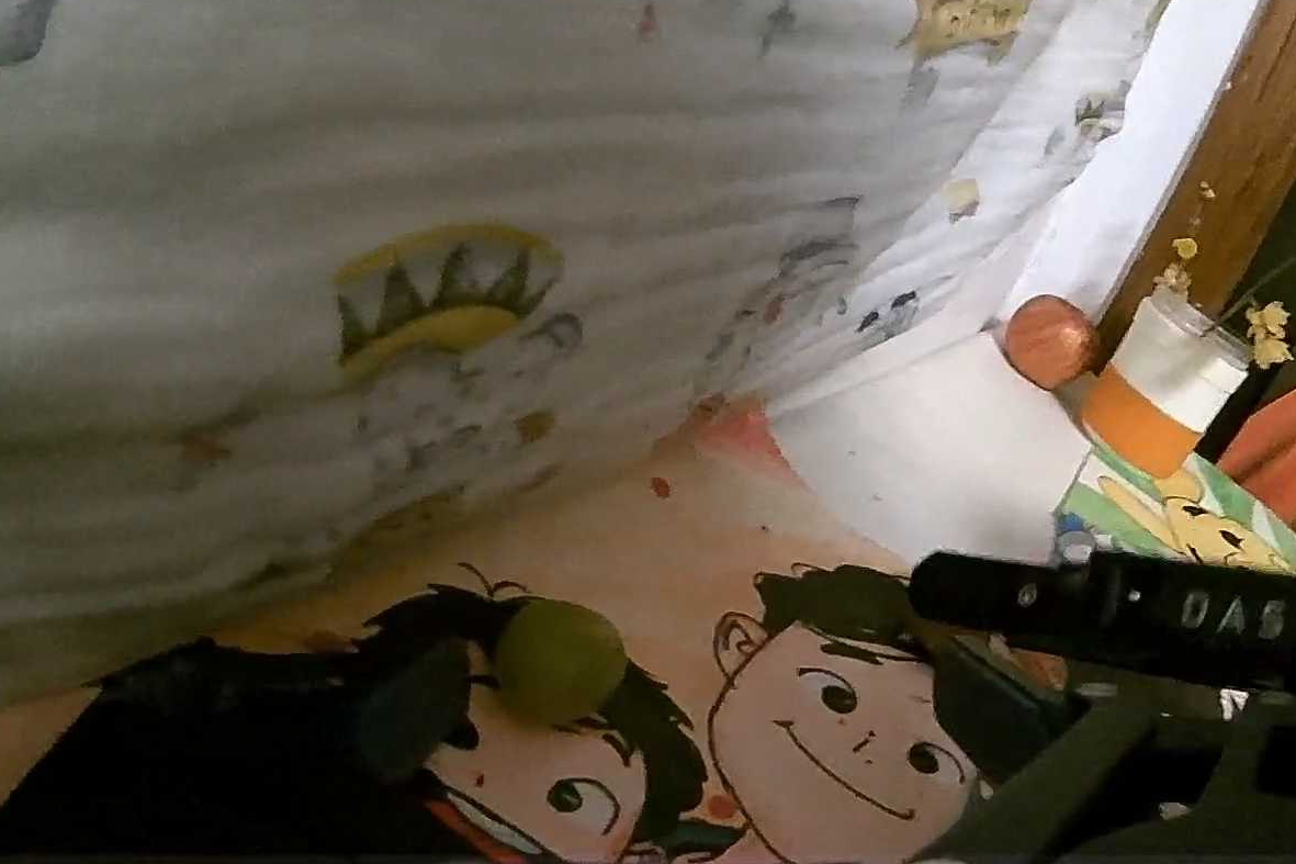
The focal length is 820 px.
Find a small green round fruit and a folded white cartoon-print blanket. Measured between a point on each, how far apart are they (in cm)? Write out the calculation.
Small green round fruit: at (558, 660), depth ~ 15.5 cm
Folded white cartoon-print blanket: at (365, 73), depth ~ 7.2 cm
Gap in the image plane ~ 8.0 cm
Depth gap = 15.5 - 7.2 = 8.3 cm
Total distance = sqrt(gap in the image plane**2 + depth gap**2) = sqrt(8.0**2 + 8.3**2) = 11.5 cm
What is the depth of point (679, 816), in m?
0.16
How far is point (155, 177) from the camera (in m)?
0.06
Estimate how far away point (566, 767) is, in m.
0.15
